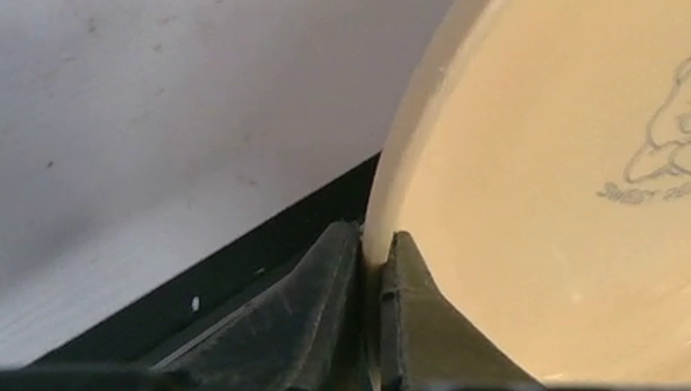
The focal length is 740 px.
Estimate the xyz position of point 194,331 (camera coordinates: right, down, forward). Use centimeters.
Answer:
(-4.4, 4.0, 22.6)

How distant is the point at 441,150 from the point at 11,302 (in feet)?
0.377

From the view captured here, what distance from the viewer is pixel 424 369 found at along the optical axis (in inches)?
3.10

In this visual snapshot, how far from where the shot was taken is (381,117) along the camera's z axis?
24.5cm

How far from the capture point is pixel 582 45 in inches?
5.91

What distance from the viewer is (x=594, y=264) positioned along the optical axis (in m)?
0.198

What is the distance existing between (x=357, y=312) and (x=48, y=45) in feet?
0.342

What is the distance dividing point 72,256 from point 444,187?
10.1 centimetres

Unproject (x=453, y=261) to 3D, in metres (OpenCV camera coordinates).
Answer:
(0.024, 0.015, 0.166)

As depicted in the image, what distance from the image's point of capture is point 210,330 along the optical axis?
229 millimetres

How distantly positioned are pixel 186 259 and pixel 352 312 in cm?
10.8

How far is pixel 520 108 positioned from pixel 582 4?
0.024 metres

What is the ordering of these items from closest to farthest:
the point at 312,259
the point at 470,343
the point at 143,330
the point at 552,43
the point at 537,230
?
the point at 470,343 < the point at 312,259 < the point at 552,43 < the point at 537,230 < the point at 143,330

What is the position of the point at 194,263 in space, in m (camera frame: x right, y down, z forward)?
(-0.043, 0.019, 0.218)

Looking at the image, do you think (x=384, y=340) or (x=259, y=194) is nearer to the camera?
(x=384, y=340)

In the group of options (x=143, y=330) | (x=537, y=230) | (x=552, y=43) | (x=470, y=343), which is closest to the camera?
(x=470, y=343)

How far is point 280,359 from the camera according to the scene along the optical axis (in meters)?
0.083

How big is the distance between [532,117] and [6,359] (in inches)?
5.56

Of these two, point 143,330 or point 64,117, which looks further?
point 143,330

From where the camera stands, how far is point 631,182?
0.185 metres

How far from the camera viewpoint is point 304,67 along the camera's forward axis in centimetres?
22.2

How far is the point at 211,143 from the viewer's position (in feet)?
0.689

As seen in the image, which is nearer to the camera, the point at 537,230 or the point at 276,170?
the point at 537,230
